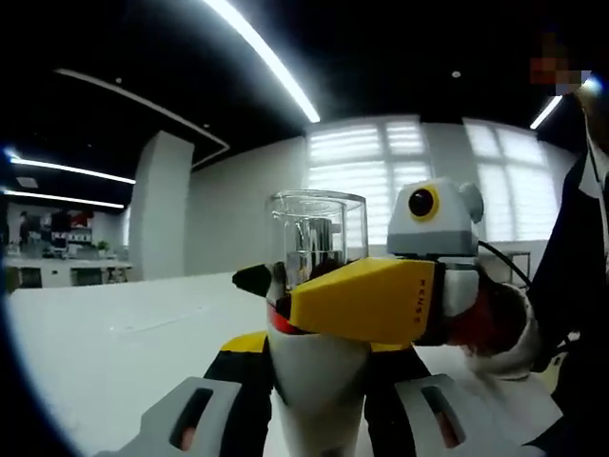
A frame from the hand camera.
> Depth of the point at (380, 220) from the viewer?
Its depth is about 236 cm.
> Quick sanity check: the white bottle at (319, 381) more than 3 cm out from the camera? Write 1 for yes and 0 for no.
1
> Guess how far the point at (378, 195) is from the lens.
238 cm from the camera.
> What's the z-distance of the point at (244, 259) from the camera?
About 298 cm.
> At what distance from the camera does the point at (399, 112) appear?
The depth is 228 cm.
